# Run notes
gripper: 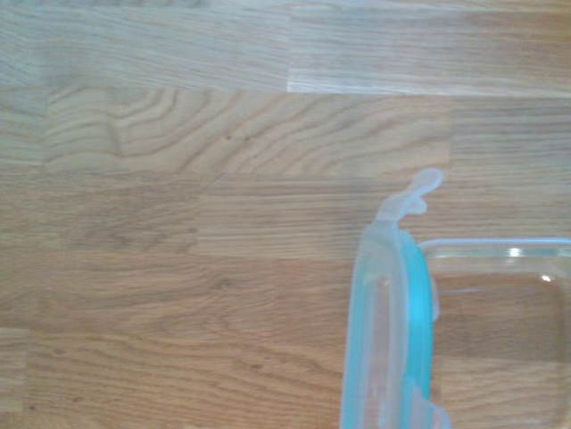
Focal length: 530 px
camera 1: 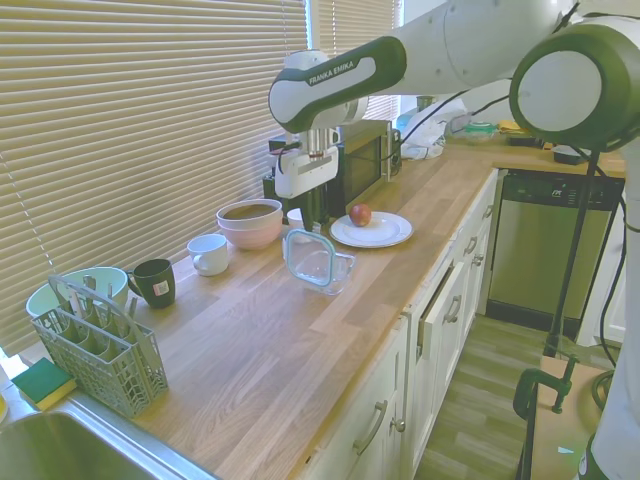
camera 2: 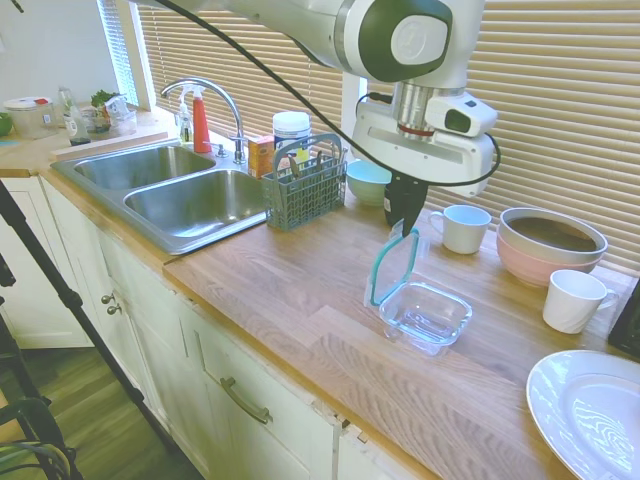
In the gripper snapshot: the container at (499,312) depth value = 31.1 centimetres.
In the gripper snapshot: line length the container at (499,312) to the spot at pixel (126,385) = 22.5 centimetres.
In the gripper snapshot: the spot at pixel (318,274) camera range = 32.1 centimetres.
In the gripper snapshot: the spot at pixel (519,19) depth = 32.1 centimetres.
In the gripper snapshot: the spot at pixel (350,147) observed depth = 32.4 centimetres.
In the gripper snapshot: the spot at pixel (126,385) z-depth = 32.5 centimetres.
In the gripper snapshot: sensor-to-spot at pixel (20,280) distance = 33.4 centimetres.
